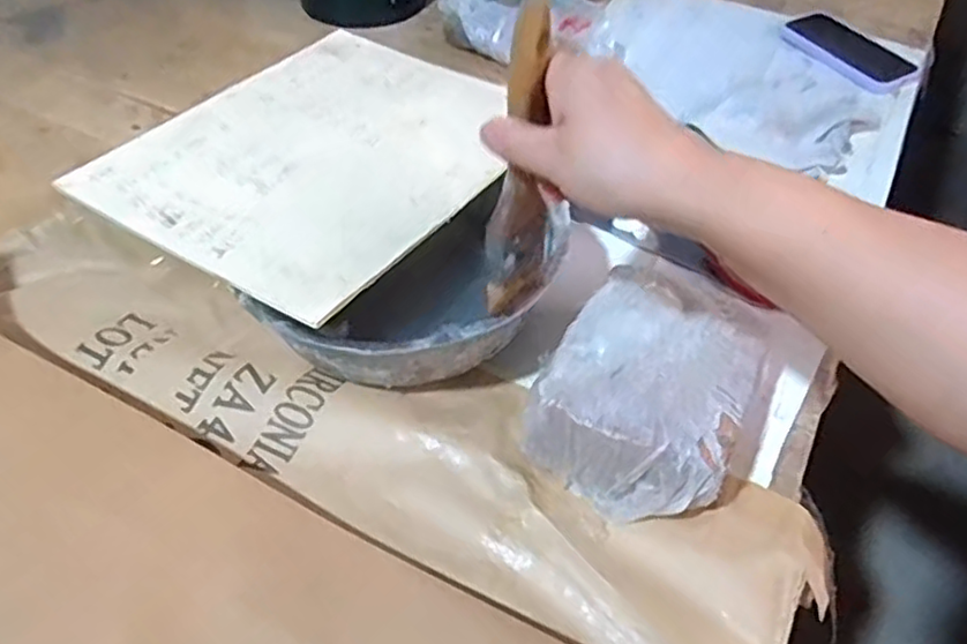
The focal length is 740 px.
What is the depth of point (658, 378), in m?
0.42
